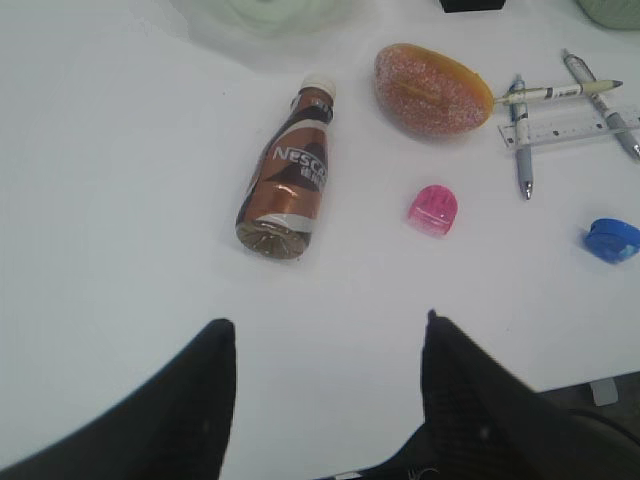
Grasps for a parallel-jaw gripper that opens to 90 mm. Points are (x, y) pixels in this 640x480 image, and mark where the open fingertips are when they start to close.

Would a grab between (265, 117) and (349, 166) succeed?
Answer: Yes

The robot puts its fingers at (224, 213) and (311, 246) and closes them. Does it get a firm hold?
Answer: No

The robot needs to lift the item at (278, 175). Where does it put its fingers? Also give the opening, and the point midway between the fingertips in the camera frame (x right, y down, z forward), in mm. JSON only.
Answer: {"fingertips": [[253, 146], [340, 170]], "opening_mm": 75, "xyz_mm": [-21, -54, 408]}

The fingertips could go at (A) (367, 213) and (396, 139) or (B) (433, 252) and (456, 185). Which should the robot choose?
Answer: B

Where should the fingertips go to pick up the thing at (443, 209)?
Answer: [[404, 193], [461, 231]]

